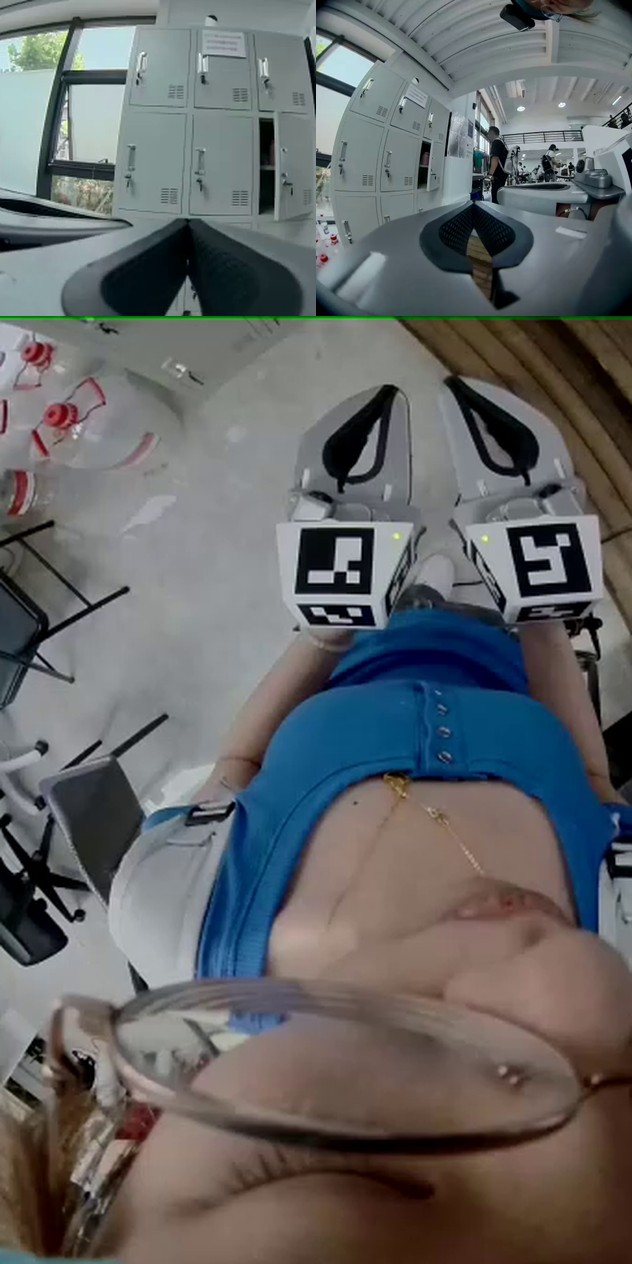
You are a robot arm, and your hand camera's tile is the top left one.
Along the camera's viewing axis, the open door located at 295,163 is 0.67 meters out.
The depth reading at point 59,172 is 1.71 meters.
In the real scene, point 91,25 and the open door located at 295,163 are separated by 2.25 meters, point to point.
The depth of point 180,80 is 0.84 meters.
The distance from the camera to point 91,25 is 1.80 meters.
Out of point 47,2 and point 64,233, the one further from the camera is point 47,2.
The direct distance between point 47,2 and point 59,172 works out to 1.75 meters.
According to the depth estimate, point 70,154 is 1.81 meters from the camera.
